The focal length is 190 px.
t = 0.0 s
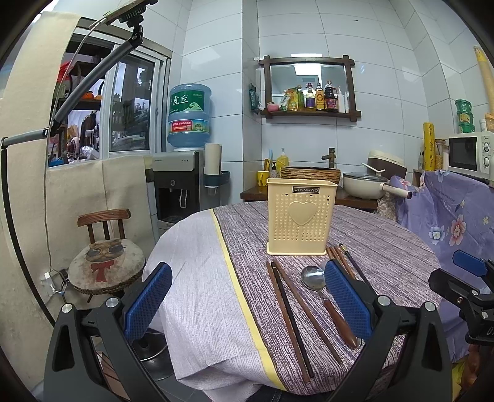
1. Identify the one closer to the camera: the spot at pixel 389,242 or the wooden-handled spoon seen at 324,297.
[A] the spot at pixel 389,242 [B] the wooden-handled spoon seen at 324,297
[B] the wooden-handled spoon seen at 324,297
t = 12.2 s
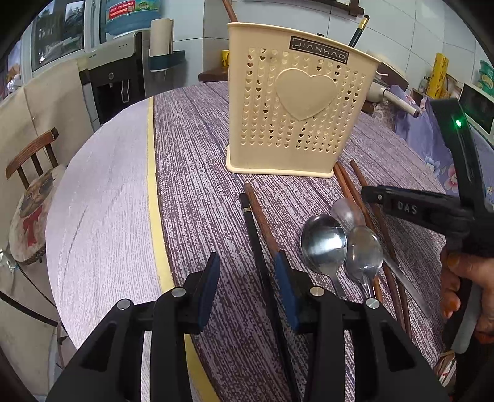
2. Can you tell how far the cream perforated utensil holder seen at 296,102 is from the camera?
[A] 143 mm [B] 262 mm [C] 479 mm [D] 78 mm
[A] 143 mm
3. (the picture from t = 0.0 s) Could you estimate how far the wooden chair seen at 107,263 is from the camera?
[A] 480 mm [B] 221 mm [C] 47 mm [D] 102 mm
[A] 480 mm
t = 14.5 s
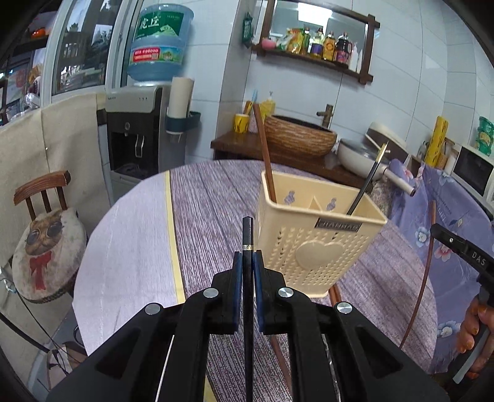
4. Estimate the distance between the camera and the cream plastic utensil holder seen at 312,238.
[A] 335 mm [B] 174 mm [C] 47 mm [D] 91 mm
[B] 174 mm
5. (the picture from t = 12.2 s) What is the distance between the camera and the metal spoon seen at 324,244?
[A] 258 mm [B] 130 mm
[B] 130 mm
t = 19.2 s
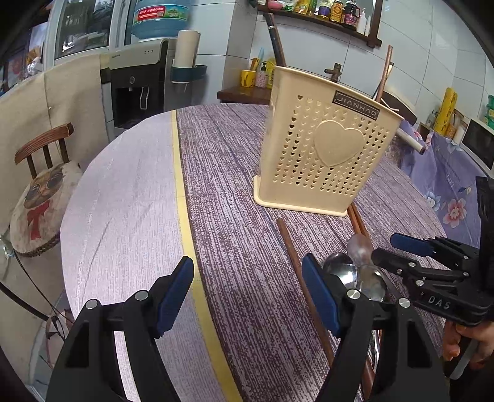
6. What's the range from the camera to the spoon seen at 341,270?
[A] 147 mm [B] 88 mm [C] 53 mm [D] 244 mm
[A] 147 mm
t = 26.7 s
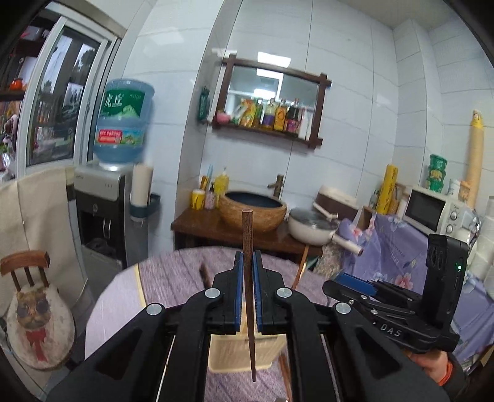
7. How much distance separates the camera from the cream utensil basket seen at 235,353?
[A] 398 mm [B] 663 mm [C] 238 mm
[C] 238 mm
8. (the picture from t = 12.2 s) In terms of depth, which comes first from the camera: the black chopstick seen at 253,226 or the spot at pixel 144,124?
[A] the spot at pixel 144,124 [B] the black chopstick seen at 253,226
[B] the black chopstick seen at 253,226
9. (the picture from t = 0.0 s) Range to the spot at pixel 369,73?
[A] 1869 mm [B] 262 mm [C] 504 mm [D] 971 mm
[D] 971 mm
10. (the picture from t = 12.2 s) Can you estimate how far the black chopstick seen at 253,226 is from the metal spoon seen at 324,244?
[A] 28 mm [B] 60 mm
[B] 60 mm
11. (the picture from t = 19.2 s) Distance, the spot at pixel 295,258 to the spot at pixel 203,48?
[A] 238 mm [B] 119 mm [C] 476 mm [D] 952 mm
[D] 952 mm
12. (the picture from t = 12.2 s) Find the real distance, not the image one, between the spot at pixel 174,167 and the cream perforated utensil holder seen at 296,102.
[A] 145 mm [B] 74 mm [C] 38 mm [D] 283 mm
[A] 145 mm
